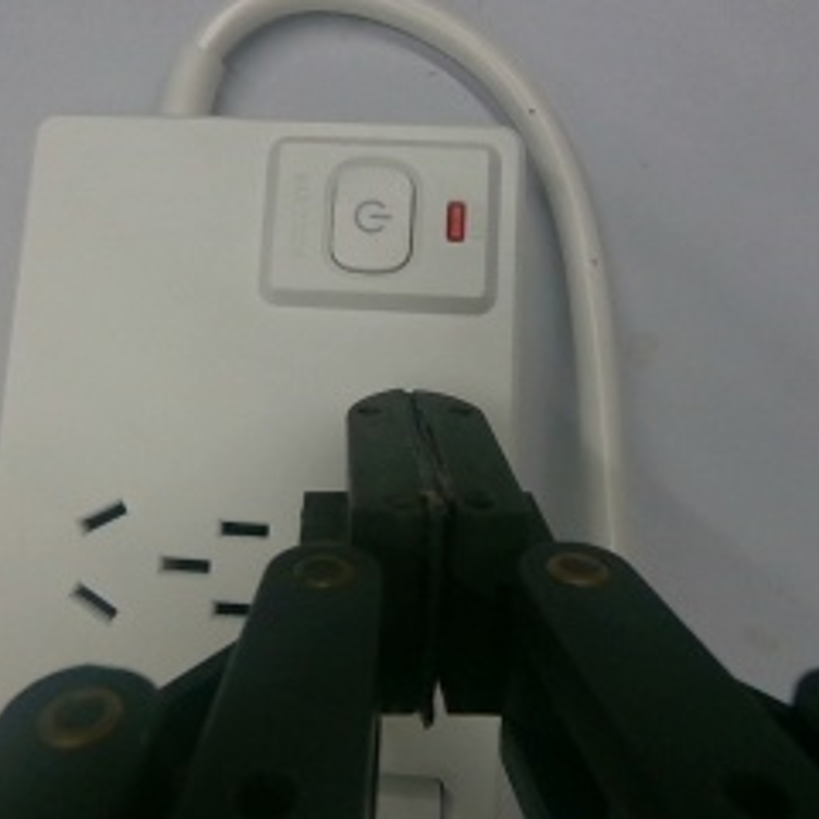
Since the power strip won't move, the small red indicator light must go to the left in the image to meet it.
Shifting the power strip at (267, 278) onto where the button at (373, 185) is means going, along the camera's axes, 0.017 m right, 0.015 m up and 0.000 m back.
